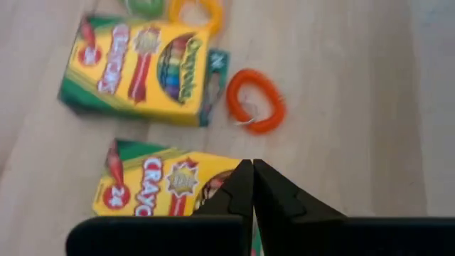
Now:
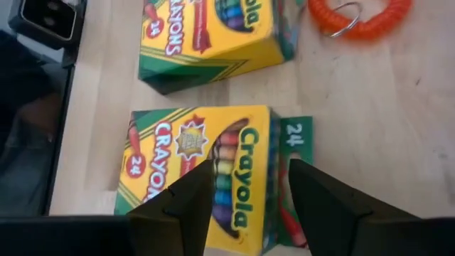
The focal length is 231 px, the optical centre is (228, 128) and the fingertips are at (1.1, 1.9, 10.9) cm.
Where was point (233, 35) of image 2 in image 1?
[167, 100]
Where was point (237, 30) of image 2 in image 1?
[172, 98]
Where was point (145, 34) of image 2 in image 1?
[76, 56]
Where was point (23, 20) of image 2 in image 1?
out of view
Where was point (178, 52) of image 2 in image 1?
[111, 92]
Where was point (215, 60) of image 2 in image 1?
[146, 113]
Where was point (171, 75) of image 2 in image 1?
[97, 110]
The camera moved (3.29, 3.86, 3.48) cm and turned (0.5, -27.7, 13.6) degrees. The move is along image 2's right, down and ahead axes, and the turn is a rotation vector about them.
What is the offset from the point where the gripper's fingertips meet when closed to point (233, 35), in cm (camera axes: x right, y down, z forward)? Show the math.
Same point in image 1: (167, 100)
Lens distortion: small
Corrected for the turn = (167, 100) rotated by (-0.5, 27.7, -13.6) degrees = (275, 104)
Parallax in y = 104 - 35 = 69 px
Pixels from centre = 104 - 128 = -24 px
Depth = (focal length * move down - pixels from centre * move ahead) / parallax = (231 * 3.86 - (-24) * 3.48) / 69 = (891.66 - (-83.52)) / 69 = 975.18 / 69 = 14.1 cm
Right of the camera = (x - centre x) * depth / focal length = (233 - 228) * 14.1 / 231 = 0.3 cm
Down from the camera = (y - centre y) * depth / focal length = (35 - 128) * 14.1 / 231 = -5.7 cm
From the fingertips = (right, down, depth) - fingertips = (0.3, -5.7, 14.1) - (1.1, 1.9, 10.9) = (-0.8, -7.6, 3.2) cm
Is that point where the fingertips would close? no
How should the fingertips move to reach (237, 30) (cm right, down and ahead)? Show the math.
Same point in image 1: (172, 98)
Lens distortion: small
Corrected for the turn = (172, 98) rotated by (-0.5, 27.7, -13.6) degrees = (280, 101)
Parallax in y = 101 - 30 = 71 px
Pixels from centre = 101 - 128 = -27 px
Depth = (focal length * move down - pixels from centre * move ahead) / parallax = (231 * 3.86 - (-27) * 3.48) / 71 = (891.66 - (-93.96)) / 71 = 985.62 / 71 = 13.9 cm
Right of the camera = (x - centre x) * depth / focal length = (237 - 228) * 13.9 / 231 = 0.5 cm
Down from the camera = (y - centre y) * depth / focal length = (30 - 128) * 13.9 / 231 = -5.9 cm
From the fingertips = (right, down, depth) - fingertips = (0.5, -5.9, 13.9) - (1.1, 1.9, 10.9) = (-0.6, -7.8, 3.0) cm
Is that point where the fingertips would close? no
